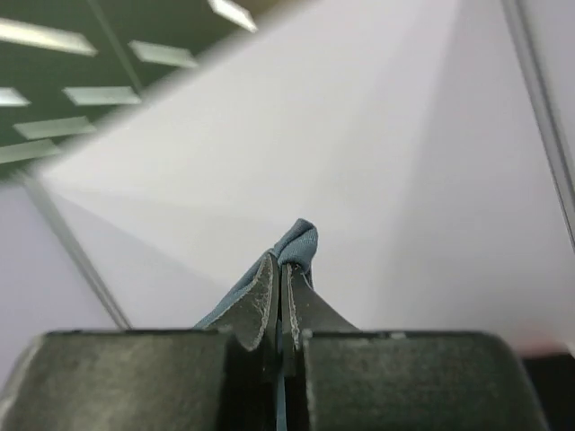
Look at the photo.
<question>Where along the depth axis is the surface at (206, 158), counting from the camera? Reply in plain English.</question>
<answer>The estimated depth of the surface at (206, 158) from the camera is 34 inches.</answer>
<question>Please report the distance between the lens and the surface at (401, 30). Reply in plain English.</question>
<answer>From the lens, the surface at (401, 30) is about 26 inches away.</answer>
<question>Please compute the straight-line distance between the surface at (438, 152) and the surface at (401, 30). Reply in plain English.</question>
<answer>The vector from the surface at (438, 152) to the surface at (401, 30) has a length of 10 inches.</answer>
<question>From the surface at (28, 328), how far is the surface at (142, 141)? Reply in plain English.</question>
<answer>The 3D distance between the surface at (28, 328) and the surface at (142, 141) comes to 23 inches.</answer>
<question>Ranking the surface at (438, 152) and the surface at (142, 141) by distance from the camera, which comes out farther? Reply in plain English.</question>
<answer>Between the surface at (438, 152) and the surface at (142, 141), the one lying at greater depth is the surface at (142, 141).</answer>
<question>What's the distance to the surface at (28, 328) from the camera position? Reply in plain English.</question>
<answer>From the lens, the surface at (28, 328) is about 36 inches away.</answer>
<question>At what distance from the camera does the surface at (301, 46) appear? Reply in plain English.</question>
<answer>The distance between the lens and the surface at (301, 46) is 28 inches.</answer>
